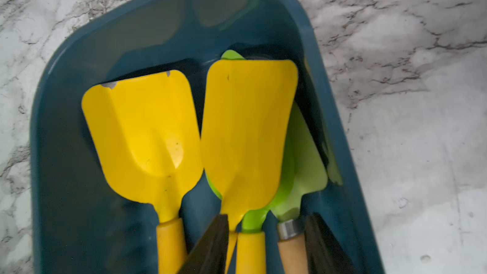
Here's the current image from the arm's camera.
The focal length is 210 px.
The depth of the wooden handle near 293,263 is 11.7cm.
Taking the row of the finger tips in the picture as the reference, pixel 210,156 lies above it.
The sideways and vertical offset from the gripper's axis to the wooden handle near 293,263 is 1.5cm to the right and 3.6cm down.
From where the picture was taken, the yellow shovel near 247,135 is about 11.7cm away.
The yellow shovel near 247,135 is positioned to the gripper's left.
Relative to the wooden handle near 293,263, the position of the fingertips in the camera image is higher.
